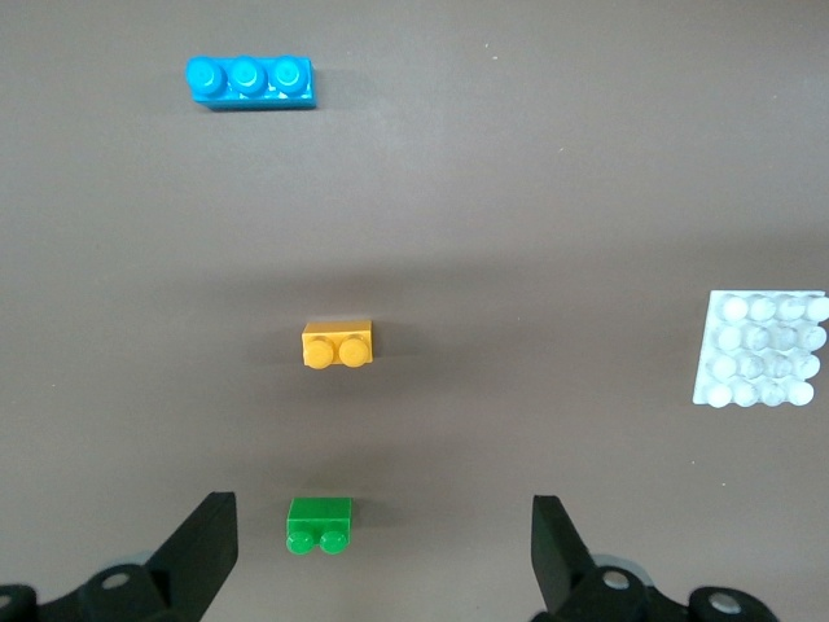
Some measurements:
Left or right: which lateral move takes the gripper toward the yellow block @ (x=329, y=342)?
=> left
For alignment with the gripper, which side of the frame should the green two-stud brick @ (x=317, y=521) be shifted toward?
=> right
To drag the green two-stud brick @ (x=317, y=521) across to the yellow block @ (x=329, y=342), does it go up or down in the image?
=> up
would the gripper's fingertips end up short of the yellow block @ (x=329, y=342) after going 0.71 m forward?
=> nope
